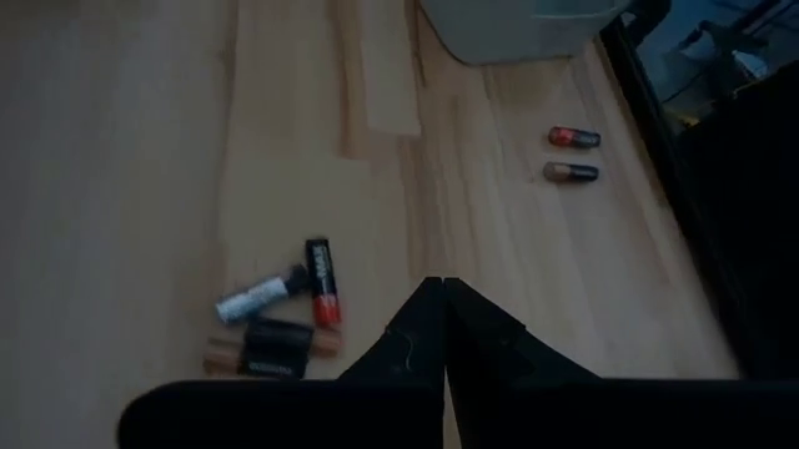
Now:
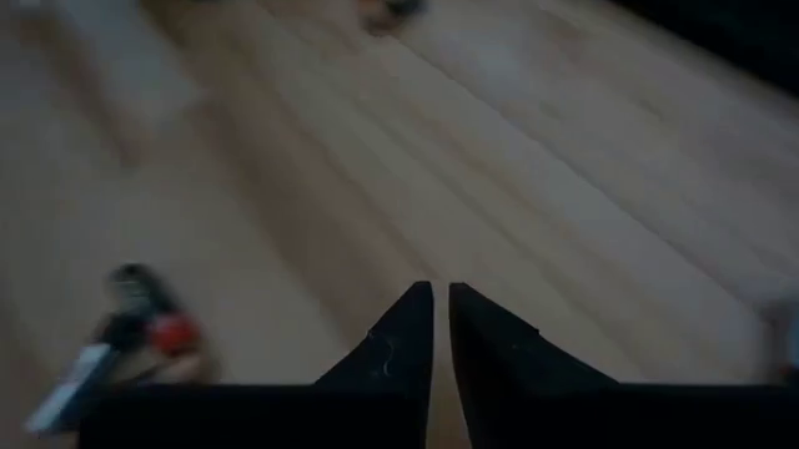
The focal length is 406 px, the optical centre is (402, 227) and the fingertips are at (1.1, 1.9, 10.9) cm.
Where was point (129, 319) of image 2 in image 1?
[309, 279]
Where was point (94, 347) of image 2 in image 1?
[275, 282]
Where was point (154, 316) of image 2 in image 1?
[325, 285]
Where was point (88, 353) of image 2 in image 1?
[268, 284]
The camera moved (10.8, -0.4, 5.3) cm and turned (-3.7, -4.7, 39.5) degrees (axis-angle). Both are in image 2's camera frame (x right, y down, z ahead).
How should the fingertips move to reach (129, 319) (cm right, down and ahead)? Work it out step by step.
Same point in image 1: (309, 279)
Lens distortion: small
Corrected for the turn = (309, 279) rotated by (3.7, 4.7, -39.5) degrees = (386, 289)
Shift in x = 386 − 129 = 257 px
Pixels from centre = 386 − 402 = -16 px
Depth = (focal length × move right − pixels from centre × move ahead) / shift = (406 × 10.8 − (-16) × 5.3) / 257 = (4384.8 − (-84.8)) / 257 = 4469.6 / 257 = 17.4 cm
Right of the camera ≈ -11.9 cm
Down from the camera ≈ 4.0 cm
Offset = (right, down, depth) − fingertips = (-11.9, 4.0, 17.4) − (1.1, 1.9, 10.9) = (-13.0, 2.1, 6.5) cm
Between the fingers? no
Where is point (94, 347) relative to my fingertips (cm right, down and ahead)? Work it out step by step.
Same point in image 1: (275, 282)
Lens distortion: small
Corrected for the turn = (275, 282) rotated by (3.7, 4.7, -39.5) degrees = (363, 312)
Shift in x = 363 − 94 = 269 px
Pixels from centre = 363 − 402 = -39 px
Depth = (focal length × move right − pixels from centre × move ahead) / shift = (406 × 10.8 − (-39) × 5.3) / 269 = (4384.8 − (-206.7)) / 269 = 4591.5 / 269 = 17.1 cm
Right of the camera ≈ -13.2 cm
Down from the camera ≈ 5.2 cm
Offset = (right, down, depth) − fingertips = (-13.2, 5.2, 17.1) − (1.1, 1.9, 10.9) = (-14.3, 3.3, 6.2) cm
Between the fingers? no
